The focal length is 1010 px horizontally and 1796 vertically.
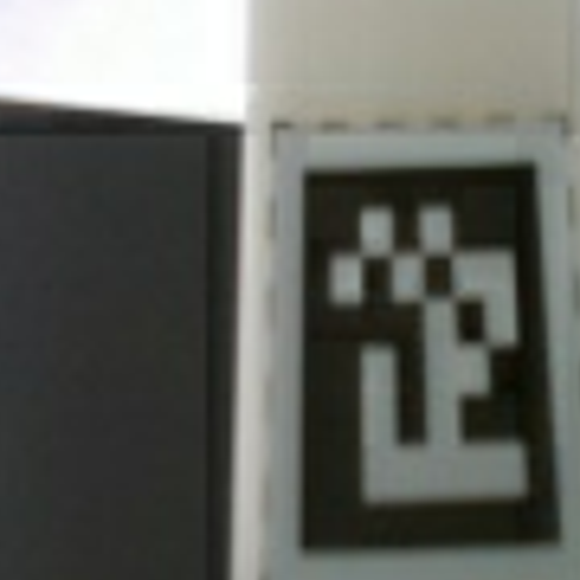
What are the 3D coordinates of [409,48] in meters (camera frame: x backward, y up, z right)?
(-0.081, 0.011, 0.009)

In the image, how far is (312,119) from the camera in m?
0.079

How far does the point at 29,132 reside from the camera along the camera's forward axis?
22.2cm

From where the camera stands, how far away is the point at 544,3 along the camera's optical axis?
82 mm

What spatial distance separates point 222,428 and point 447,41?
0.634ft

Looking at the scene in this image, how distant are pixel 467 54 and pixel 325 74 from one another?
0.011 meters

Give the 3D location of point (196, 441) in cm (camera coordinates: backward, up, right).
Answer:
(-27.1, -2.3, -2.5)

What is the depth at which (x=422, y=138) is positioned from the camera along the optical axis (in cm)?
7.8

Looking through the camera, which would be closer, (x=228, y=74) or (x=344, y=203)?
(x=344, y=203)

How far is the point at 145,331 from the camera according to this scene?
0.251 metres

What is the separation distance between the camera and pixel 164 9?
16.1cm

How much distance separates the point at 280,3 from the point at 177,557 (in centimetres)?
22.7

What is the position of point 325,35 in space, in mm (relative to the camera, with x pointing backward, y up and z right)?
(-82, 11, 3)

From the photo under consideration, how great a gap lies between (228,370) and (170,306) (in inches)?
0.77

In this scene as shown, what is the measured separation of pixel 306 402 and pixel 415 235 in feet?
0.037

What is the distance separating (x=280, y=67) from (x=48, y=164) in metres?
0.154

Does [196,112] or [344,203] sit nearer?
[344,203]

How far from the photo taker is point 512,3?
82 mm

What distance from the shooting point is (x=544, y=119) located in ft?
0.257

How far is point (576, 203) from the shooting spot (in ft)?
0.250
